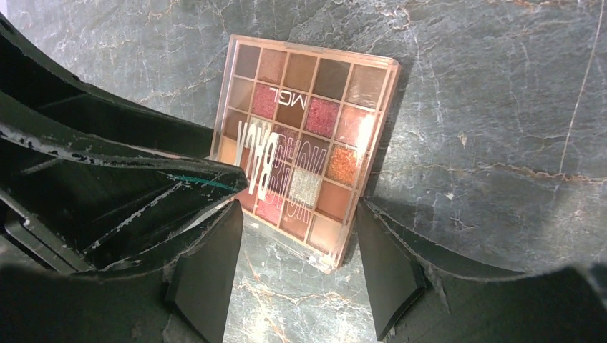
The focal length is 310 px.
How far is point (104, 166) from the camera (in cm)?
12.1
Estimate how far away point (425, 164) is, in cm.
13.5
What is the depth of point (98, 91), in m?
0.16
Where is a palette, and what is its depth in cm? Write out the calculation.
Position in the image: (306, 96)
Opposite edges: (283, 237), (316, 47)
Span in the image = sqrt((316 - 283)**2 + (237 - 47)**2) = 193 px
True span ~ 10.7 cm
Distance = focal length * true span / span in the image = 310 * 10.7 / 193 = 17.2 cm
